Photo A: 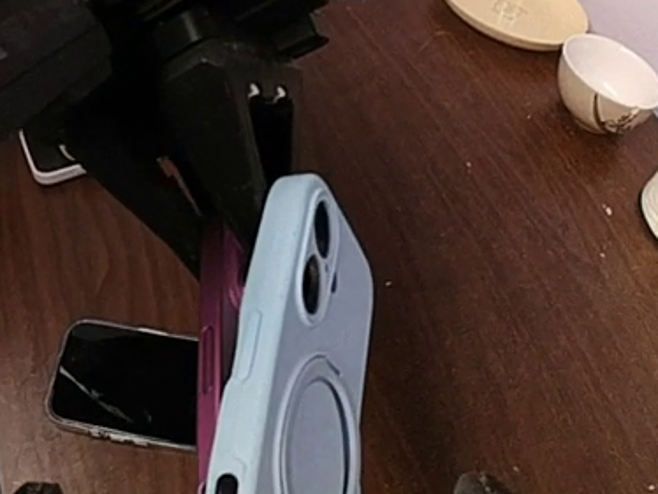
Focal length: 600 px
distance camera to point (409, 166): 50.5 centimeters.
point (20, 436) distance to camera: 32.4 centimeters.
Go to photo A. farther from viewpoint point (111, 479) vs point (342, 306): Point (111, 479).
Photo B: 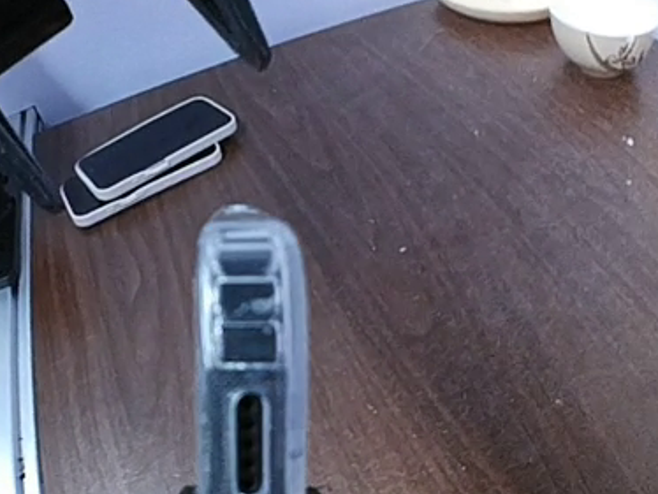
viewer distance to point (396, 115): 55.1 centimeters.
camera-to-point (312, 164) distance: 51.8 centimeters.
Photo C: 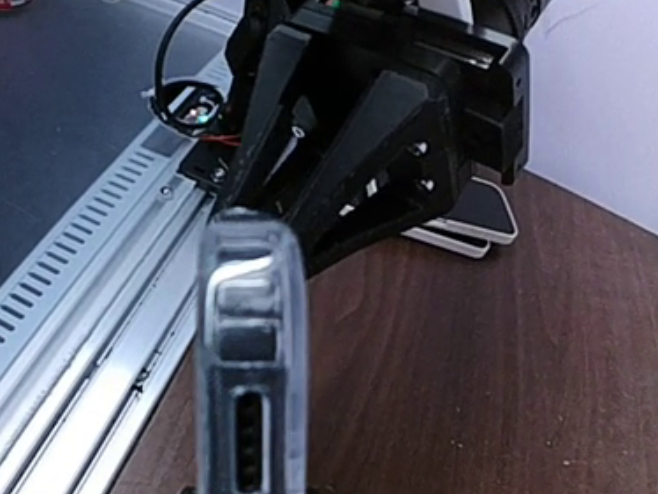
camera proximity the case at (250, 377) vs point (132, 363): The case at (250, 377).
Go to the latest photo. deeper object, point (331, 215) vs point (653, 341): Point (653, 341).
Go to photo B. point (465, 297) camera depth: 39.9 centimeters.
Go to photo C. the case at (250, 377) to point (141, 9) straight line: 69.3 centimeters.
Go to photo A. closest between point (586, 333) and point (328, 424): Point (328, 424).
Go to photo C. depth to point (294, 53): 19.7 centimeters.
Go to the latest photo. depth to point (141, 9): 64.7 centimeters.
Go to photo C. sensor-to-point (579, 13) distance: 58.1 centimeters.
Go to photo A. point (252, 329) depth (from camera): 14.0 centimeters.
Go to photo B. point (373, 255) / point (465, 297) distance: 7.6 centimeters.
